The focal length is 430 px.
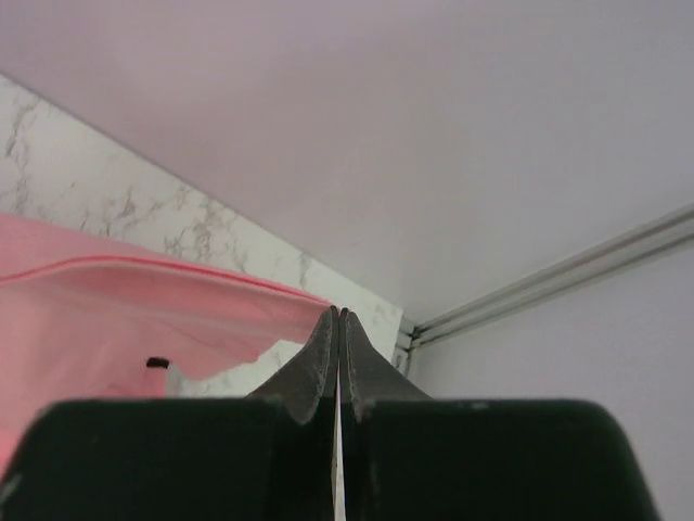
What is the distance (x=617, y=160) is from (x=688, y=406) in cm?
23.1

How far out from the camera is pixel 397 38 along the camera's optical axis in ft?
1.255

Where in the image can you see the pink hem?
(163, 315)

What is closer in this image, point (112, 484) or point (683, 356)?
point (112, 484)

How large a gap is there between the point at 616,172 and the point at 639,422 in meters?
0.241

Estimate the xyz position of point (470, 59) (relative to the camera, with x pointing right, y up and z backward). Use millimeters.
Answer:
(113, 182, -379)

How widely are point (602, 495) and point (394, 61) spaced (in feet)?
1.395

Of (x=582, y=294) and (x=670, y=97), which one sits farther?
(x=582, y=294)

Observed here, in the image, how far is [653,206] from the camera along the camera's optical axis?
44.1 centimetres

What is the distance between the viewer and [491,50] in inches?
14.48

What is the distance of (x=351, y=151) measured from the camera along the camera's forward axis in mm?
498

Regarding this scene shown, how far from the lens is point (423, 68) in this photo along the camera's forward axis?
398mm

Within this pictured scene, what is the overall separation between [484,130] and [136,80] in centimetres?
40.8

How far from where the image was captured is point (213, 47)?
441 mm

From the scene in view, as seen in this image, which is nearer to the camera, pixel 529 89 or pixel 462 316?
pixel 529 89

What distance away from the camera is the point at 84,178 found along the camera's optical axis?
0.550m

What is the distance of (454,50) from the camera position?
377 millimetres

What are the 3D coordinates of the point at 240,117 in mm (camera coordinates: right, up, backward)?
(-125, 171, -504)
